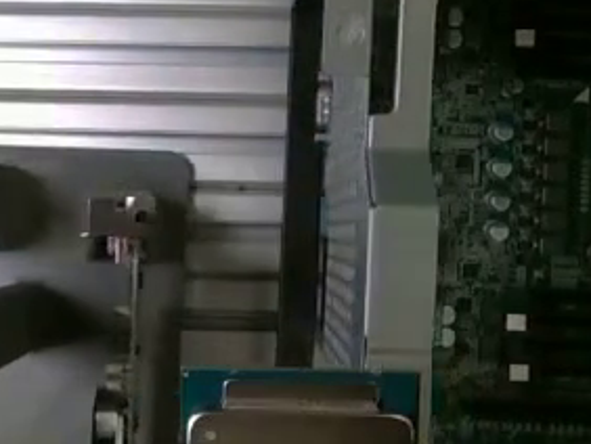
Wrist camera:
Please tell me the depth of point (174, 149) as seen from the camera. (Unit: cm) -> About 37.0 centimetres
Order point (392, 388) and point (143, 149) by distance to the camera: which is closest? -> Point (392, 388)
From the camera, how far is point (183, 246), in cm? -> About 36.8 centimetres
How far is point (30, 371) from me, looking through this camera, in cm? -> About 35.6 centimetres
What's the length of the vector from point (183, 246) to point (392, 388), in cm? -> About 22.7 centimetres
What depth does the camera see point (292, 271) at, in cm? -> About 35.8 centimetres
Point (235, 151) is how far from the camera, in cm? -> About 37.2 centimetres
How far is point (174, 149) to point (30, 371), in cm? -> About 11.8 centimetres
